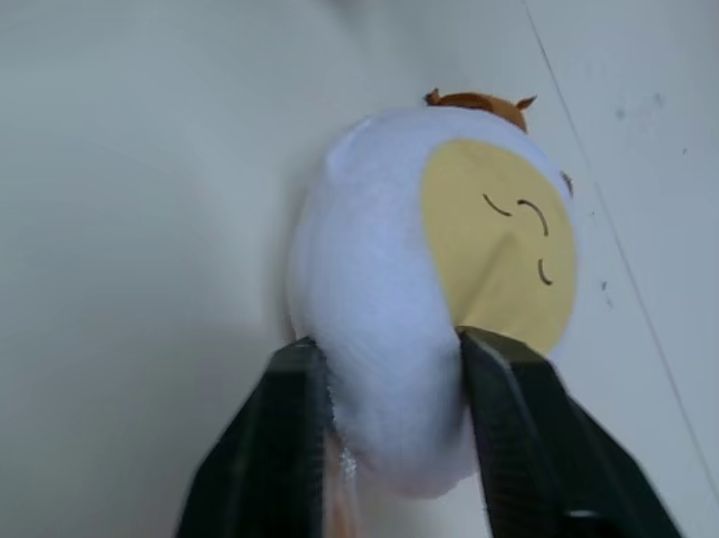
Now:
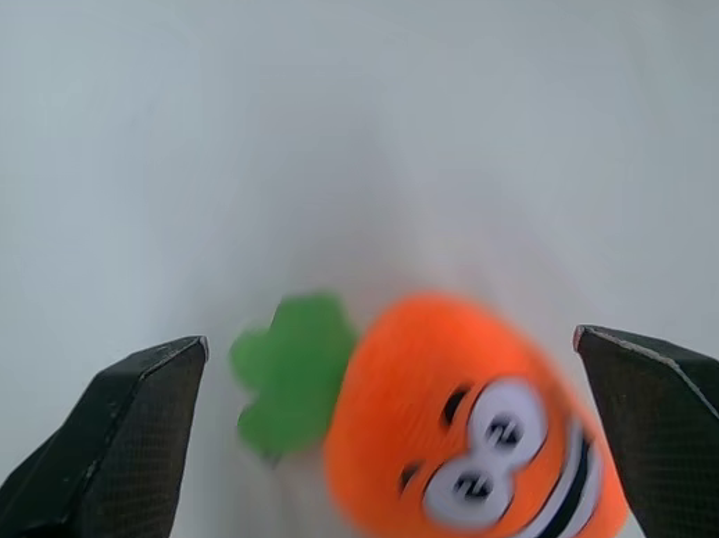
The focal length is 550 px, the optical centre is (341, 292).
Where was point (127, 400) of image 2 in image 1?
on the gripper
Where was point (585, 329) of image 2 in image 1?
on the gripper
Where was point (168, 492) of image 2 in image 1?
on the gripper
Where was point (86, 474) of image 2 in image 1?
on the gripper
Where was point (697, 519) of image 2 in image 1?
on the gripper
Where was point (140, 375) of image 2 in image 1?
on the gripper
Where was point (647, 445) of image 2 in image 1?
on the gripper
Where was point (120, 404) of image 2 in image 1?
on the gripper
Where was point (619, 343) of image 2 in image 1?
on the gripper
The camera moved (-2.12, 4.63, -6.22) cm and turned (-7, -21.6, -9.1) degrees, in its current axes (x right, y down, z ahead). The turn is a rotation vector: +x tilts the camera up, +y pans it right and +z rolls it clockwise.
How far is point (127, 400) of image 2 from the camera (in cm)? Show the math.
In image 1: it moves with the camera, so can't triangulate
Depth ≈ 7.1 cm
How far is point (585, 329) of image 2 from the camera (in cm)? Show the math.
In image 1: it moves with the camera, so can't triangulate
Depth ≈ 10.3 cm
